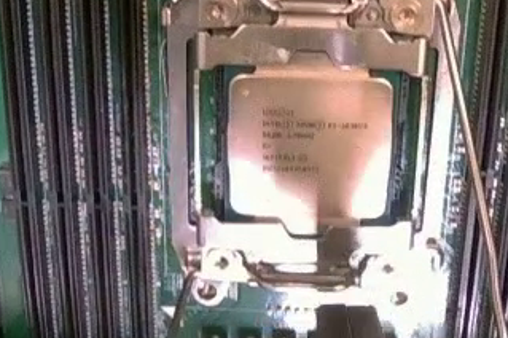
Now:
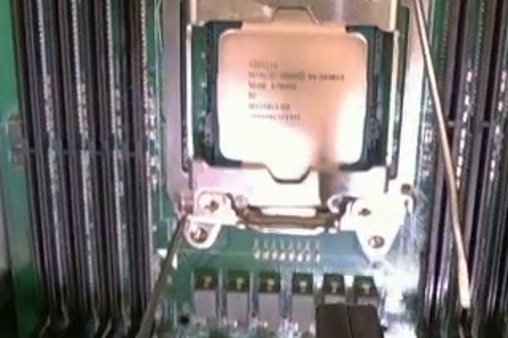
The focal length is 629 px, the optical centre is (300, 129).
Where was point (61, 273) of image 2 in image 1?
[56, 332]
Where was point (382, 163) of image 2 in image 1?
[408, 217]
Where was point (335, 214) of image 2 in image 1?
[355, 270]
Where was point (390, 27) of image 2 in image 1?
[418, 72]
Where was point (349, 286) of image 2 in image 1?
out of view
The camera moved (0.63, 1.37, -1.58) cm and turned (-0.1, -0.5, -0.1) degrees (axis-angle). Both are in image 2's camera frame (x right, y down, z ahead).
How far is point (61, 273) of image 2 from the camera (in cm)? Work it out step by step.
Same point in image 1: (56, 332)
Lens distortion: small
With the camera's turn undone = (56, 332) rotated by (0.1, 0.5, 0.1) degrees = (62, 330)
Shift in y = 330 - 273 = 57 px
Pixels from centre = 330 - 129 = 201 px
Depth = (focal length * move down - pixels from centre * move ahead) / shift = (629 * 1.37 - 201 * (-1.58)) / 57 = (861.73 - (-317.58)) / 57 = 1179.31 / 57 = 20.7 cm
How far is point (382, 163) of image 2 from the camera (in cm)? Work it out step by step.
Same point in image 1: (408, 217)
Lens distortion: small
With the camera's turn undone = (408, 217) rotated by (0.1, 0.5, 0.1) degrees = (413, 216)
Shift in y = 216 - 163 = 53 px
Pixels from centre = 216 - 129 = 87 px
Depth = (focal length * move down - pixels from centre * move ahead) / shift = (629 * 1.37 - 87 * (-1.58)) / 53 = (861.73 - (-137.46)) / 53 = 999.19 / 53 = 18.9 cm
